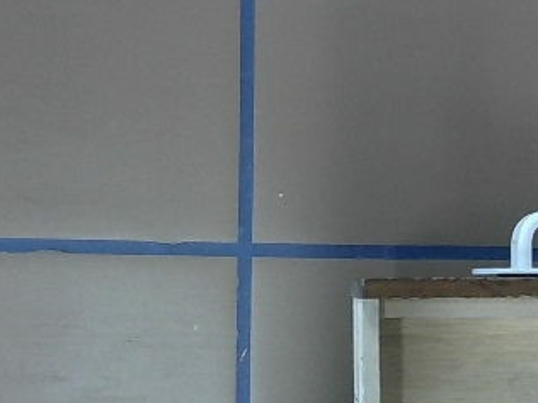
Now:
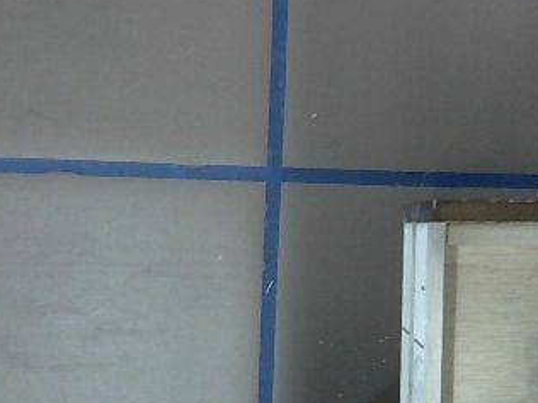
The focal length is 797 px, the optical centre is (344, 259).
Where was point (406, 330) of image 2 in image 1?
[355, 397]
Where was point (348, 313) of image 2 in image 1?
[318, 379]
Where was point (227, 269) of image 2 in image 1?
[203, 339]
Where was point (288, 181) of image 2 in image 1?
[258, 255]
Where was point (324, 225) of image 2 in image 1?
[294, 296]
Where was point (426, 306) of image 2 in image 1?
[364, 375]
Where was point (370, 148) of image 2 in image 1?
[336, 224]
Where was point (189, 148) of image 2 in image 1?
[167, 227]
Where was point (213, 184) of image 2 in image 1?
[190, 260]
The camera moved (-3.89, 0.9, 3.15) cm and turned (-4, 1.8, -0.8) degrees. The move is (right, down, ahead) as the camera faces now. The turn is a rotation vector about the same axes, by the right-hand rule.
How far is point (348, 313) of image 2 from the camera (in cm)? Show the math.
In image 1: (318, 379)
Lens distortion: small
With the camera's turn undone = (318, 379) rotated by (4, -1.8, 0.8) degrees = (292, 322)
Shift in x = 292 - 348 = -56 px
Pixels from centre = 292 - 344 = -52 px
Depth = (focal length * move right - pixels from centre * move ahead) / shift = (797 * (-3.89) - (-52) * 3.15) / (-56) = (-3100.33 - (-163.8)) / (-56) = -2936.53 / (-56) = 52.4 cm
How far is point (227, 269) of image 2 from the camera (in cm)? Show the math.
In image 1: (203, 339)
Lens distortion: small
With the camera's turn undone = (203, 339) rotated by (4, -1.8, 0.8) degrees = (177, 281)
Shift in x = 177 - 227 = -50 px
Pixels from centre = 177 - 344 = -167 px
Depth = (focal length * move right - pixels from centre * move ahead) / shift = (797 * (-3.89) - (-167) * 3.15) / (-50) = (-3100.33 - (-526.05)) / (-50) = -2574.28 / (-50) = 51.5 cm
